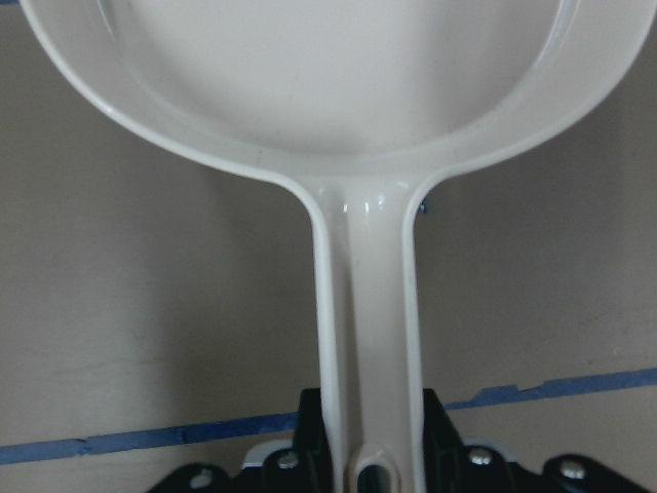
Guess how far pixel (x=550, y=414) is from the lens.
a) 94.7 centimeters
b) 15.0 centimeters
c) 51.2 centimeters
d) 27.7 centimeters
d)

How far is pixel (x=495, y=376) from me, looking through this camera?
a) 17.3 centimeters
b) 27.2 centimeters
b)

From the camera, how far is pixel (x=596, y=229)?
a) 26.6 centimeters
b) 45.8 centimeters
c) 78.7 centimeters
a)

Pixel (x=510, y=265) — depth?
a) 16.9 centimeters
b) 26.5 centimeters
b)

Is pixel (x=632, y=435) located more distant from the camera compared to pixel (x=626, y=26)?
a) Yes
b) No
a)

